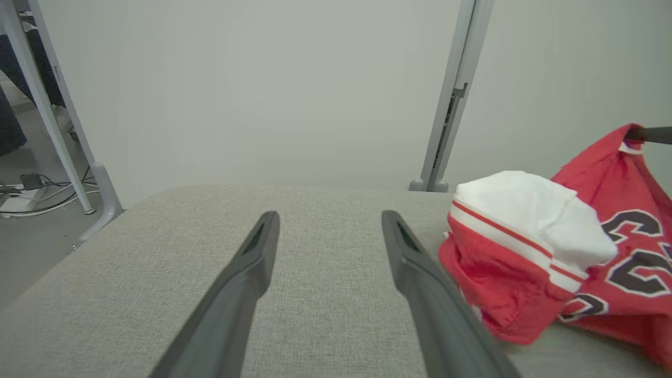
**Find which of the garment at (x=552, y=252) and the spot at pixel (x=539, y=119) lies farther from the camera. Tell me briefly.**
The spot at pixel (x=539, y=119), by depth.

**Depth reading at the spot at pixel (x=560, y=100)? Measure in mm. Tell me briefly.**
608 millimetres, roughly.

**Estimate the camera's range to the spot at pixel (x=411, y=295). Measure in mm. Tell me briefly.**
75 millimetres from the camera.

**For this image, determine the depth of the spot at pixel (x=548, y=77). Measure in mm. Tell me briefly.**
The camera is 585 millimetres from the spot at pixel (x=548, y=77).

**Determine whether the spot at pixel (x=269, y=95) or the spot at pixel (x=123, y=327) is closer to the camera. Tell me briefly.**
The closer one is the spot at pixel (x=123, y=327).

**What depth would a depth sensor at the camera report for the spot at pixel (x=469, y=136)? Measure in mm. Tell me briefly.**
Looks like 663 millimetres.

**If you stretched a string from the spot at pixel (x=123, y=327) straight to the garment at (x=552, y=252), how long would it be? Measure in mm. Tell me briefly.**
Approximately 314 millimetres.

